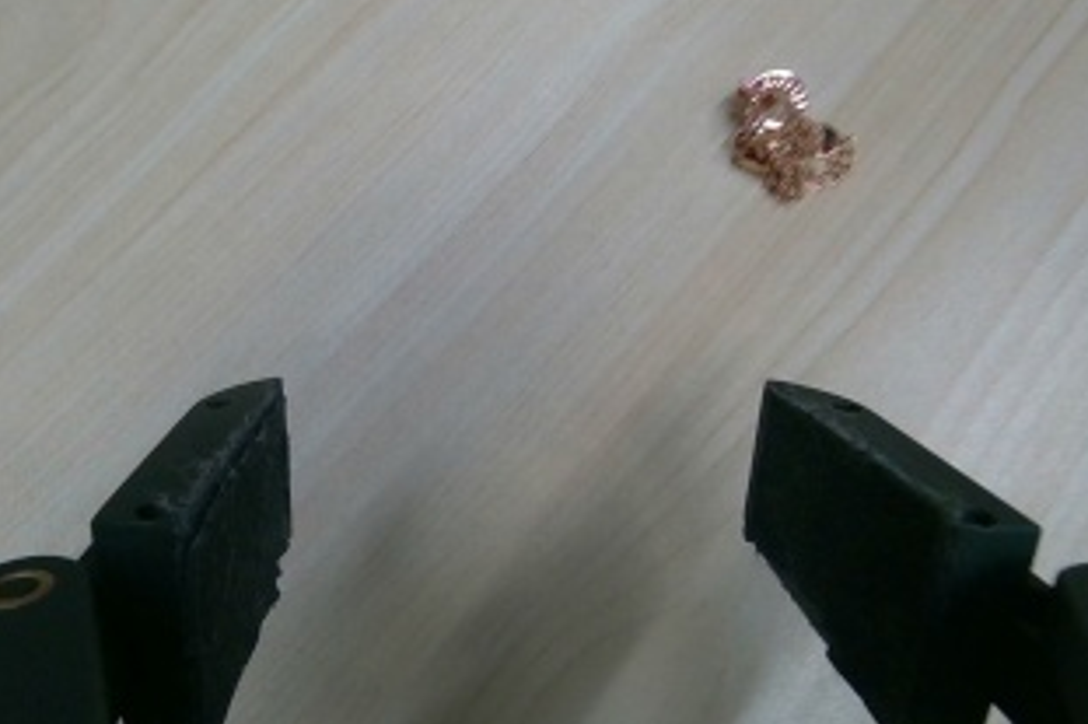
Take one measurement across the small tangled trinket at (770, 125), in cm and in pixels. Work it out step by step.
Real span ≈ 2.5 cm
Opposite edges: (738, 91), (824, 183)
Span in the image = √((824 − 738)² + (183 − 91)²) = 126 px
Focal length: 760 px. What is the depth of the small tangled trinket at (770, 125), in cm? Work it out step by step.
Depth = focal length × real span ÷ span in the image = 760 × 2.5 ÷ 126 = 15.1 cm
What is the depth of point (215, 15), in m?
0.157
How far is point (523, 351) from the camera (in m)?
0.136
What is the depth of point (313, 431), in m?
0.134
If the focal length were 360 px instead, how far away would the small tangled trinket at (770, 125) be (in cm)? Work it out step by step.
Depth = focal length × real span ÷ span in the image = 360 × 2.5 ÷ 126 = 7.1 cm
